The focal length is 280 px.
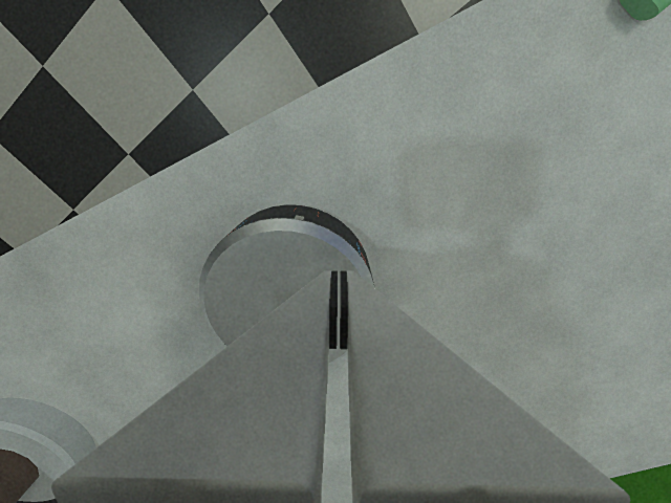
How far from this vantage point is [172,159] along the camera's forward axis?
14.2cm

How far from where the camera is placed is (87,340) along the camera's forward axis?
184 mm

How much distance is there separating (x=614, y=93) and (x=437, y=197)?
8.9 centimetres

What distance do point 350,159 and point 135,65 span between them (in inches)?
4.14

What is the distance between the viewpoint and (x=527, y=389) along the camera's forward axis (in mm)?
199

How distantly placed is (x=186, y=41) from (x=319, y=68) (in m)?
0.059

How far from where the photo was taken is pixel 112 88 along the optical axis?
0.130 metres

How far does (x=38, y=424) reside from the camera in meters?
0.196

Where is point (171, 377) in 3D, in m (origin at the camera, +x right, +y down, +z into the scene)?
(-0.114, 0.088, 0.196)

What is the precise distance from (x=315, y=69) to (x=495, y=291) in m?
0.155

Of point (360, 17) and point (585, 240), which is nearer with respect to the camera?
point (360, 17)

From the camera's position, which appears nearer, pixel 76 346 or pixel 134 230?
pixel 134 230

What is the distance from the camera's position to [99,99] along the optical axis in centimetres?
13.2

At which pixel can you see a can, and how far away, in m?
[275, 266], 0.125 m

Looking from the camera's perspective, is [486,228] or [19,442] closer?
[486,228]

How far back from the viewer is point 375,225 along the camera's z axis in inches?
6.07

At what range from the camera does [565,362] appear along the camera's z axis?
0.621 ft

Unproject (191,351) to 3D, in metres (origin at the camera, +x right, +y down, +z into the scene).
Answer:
(-0.096, 0.066, 0.188)
